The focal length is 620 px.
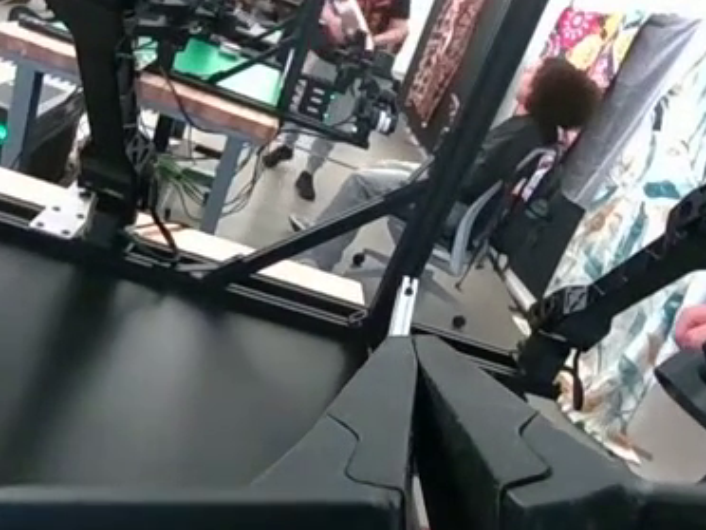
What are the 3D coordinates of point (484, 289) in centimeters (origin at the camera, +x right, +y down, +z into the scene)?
(82.6, 15.4, 384.5)

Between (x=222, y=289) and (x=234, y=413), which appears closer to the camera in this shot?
(x=234, y=413)

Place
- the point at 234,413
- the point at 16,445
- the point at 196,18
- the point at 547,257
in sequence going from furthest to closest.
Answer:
the point at 547,257, the point at 196,18, the point at 234,413, the point at 16,445

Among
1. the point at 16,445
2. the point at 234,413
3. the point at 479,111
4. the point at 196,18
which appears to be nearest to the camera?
the point at 16,445

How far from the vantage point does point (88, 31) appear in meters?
0.523

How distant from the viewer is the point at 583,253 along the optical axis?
3399mm

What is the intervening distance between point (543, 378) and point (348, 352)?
29.1 centimetres

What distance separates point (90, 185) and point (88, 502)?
73.5 cm

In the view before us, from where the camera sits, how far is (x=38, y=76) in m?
1.793

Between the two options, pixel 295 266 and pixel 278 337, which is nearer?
pixel 278 337

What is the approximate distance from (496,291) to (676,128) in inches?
55.61

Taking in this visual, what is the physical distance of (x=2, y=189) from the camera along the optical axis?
80.0cm

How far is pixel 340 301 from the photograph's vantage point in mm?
865

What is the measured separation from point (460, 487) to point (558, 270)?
373.2 centimetres

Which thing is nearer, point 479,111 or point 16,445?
point 16,445

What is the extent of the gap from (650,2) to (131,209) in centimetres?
402.3

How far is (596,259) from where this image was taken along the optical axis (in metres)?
3.263

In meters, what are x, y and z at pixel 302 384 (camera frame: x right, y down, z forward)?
(-0.056, 0.133, 0.686)

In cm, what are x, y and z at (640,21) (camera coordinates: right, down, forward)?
(175.8, -148.5, 369.9)

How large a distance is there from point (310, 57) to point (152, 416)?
1711mm

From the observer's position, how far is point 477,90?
27.29 inches

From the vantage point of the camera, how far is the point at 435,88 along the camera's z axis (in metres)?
5.004

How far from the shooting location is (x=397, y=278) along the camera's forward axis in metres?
0.787
